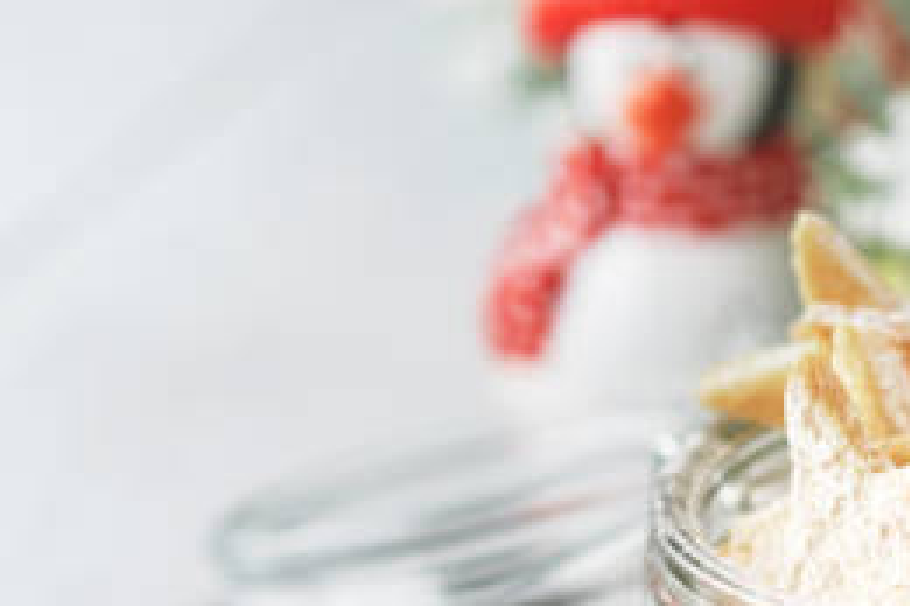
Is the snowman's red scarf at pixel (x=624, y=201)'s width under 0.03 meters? yes
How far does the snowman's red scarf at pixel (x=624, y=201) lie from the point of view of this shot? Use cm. 61.4 centimeters
